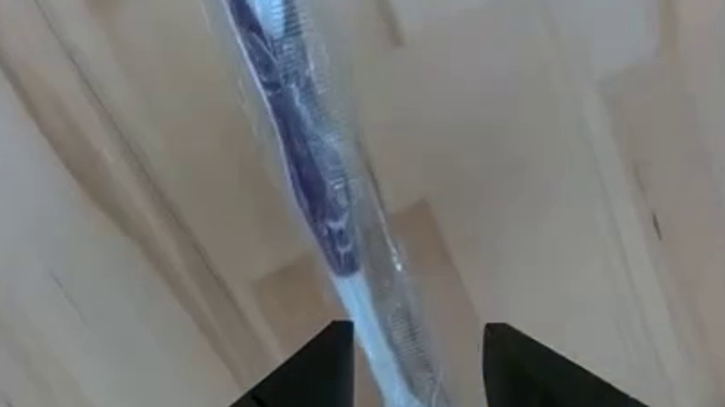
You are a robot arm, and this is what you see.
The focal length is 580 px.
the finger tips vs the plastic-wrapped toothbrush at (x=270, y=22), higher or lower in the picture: Lower
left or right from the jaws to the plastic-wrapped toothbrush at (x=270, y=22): Left
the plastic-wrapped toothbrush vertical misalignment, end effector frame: Up by 6 centimetres
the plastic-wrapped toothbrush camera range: 11 centimetres
